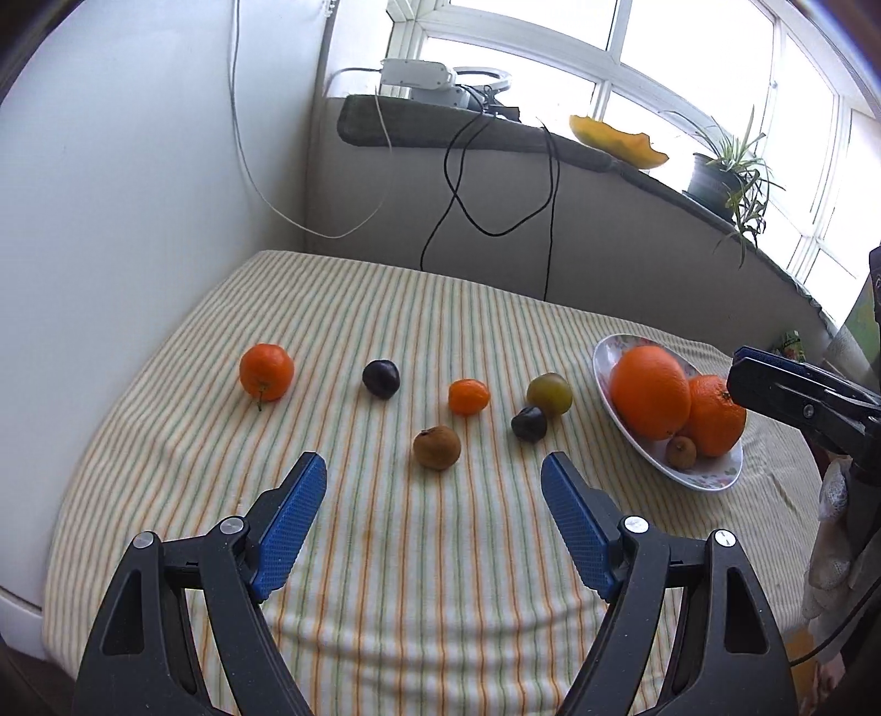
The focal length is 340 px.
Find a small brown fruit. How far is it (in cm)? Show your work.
Position in the image: (435, 446)
Opposite edges: (420, 431), (453, 464)
Apparent size = sqrt((453 - 420)^2 + (464 - 431)^2) = 47 px
Real size: about 2.6 cm
Depth = focal length * real size / apparent size = 340 * 2.6 / 47 = 18.8 cm
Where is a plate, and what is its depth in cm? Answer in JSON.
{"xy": [711, 473], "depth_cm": 19.1}
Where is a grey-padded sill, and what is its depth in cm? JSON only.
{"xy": [411, 123], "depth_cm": 39.2}
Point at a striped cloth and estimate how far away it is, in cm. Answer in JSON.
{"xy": [429, 592], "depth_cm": 13.6}
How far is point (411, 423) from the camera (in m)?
0.22
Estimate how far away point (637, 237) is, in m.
0.48
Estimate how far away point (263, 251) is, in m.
0.35
